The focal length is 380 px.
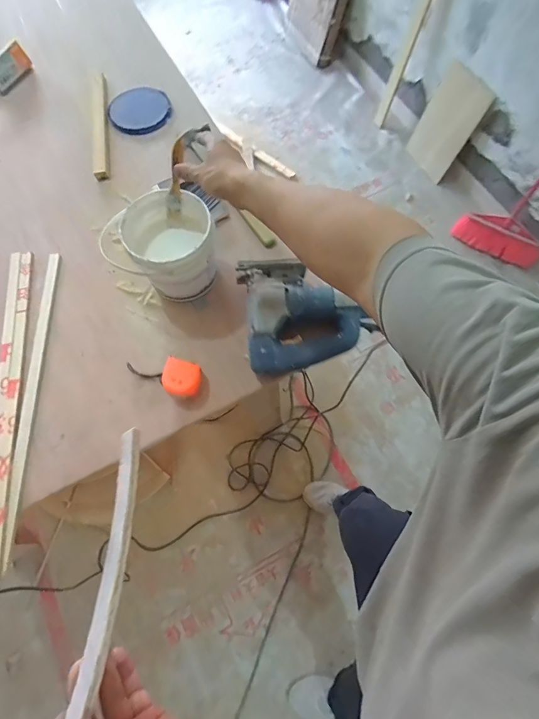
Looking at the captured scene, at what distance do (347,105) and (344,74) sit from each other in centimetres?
19.5

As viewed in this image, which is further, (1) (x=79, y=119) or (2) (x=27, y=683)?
(2) (x=27, y=683)

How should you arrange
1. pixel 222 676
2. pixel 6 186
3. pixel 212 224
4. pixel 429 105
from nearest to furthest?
1. pixel 212 224
2. pixel 6 186
3. pixel 222 676
4. pixel 429 105

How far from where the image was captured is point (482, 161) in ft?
5.09

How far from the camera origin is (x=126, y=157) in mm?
857

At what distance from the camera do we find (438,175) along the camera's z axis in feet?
5.66

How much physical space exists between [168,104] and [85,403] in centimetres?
74.3

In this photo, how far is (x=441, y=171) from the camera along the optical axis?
1.68m

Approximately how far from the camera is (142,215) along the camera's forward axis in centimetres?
67.4

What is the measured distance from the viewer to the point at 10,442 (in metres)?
0.64

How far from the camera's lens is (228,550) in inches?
49.19

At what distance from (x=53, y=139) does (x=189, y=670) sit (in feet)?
4.93

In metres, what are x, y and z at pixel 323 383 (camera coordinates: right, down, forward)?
(0.201, 0.088, 1.409)

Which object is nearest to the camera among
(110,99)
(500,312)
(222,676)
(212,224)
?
(500,312)

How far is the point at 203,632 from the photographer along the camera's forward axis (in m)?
1.16

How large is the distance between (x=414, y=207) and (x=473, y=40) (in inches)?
21.99

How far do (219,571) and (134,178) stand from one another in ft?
3.84

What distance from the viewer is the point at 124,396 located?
677 mm

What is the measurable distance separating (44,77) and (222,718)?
1.82 m

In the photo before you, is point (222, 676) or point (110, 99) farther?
point (222, 676)

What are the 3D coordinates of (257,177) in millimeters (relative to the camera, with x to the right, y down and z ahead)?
(-14, -214, 442)

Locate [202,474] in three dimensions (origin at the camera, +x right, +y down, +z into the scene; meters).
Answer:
(-0.234, 0.400, 1.312)

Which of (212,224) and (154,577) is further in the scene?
(154,577)
